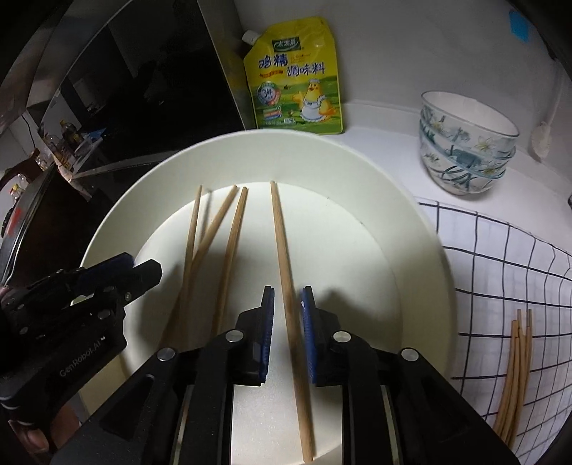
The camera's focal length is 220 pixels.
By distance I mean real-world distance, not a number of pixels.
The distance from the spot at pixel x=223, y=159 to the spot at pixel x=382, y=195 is 5.8 in.
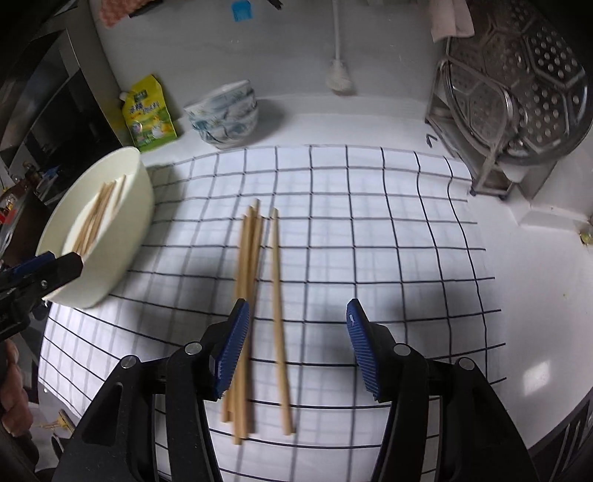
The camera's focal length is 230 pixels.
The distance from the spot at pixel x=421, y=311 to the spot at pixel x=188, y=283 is 9.6 in.
